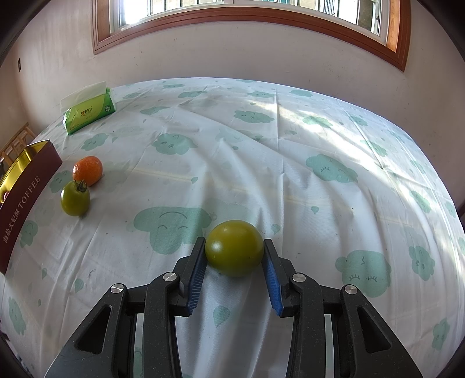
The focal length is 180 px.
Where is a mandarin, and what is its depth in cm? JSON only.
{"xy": [87, 169], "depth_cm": 14.6}
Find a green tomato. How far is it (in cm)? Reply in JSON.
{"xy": [234, 243], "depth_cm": 9.6}
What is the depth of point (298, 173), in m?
0.179
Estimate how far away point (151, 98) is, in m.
0.346
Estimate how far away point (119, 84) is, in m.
0.695
